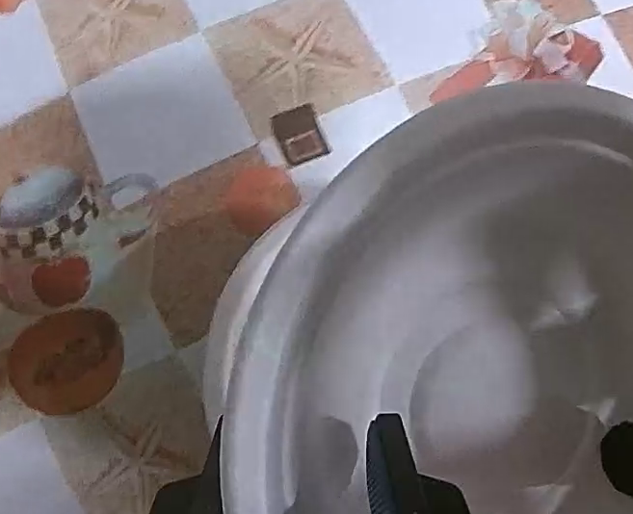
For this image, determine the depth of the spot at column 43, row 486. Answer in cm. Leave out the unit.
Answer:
21.2
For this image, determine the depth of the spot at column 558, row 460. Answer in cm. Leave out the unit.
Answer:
13.7
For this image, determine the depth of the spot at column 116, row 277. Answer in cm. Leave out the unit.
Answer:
22.9
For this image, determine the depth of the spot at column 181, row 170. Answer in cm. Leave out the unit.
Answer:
23.9
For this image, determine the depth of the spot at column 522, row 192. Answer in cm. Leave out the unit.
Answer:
12.1
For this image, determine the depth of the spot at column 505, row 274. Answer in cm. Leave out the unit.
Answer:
13.5
